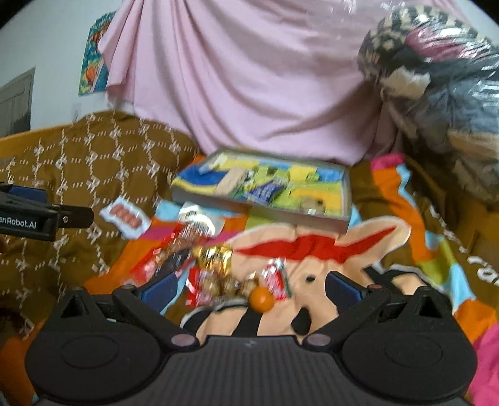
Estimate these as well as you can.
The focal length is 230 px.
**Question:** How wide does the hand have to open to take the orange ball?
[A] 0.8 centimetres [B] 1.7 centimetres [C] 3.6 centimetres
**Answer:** C

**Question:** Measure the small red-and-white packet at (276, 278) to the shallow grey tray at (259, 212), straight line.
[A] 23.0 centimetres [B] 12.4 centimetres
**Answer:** B

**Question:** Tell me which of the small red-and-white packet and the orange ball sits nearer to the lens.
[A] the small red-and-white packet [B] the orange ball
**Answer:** B

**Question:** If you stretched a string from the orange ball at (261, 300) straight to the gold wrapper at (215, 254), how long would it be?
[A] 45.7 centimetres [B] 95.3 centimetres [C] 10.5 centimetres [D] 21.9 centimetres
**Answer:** C

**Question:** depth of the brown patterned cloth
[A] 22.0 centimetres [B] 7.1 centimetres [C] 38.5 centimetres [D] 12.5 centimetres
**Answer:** C

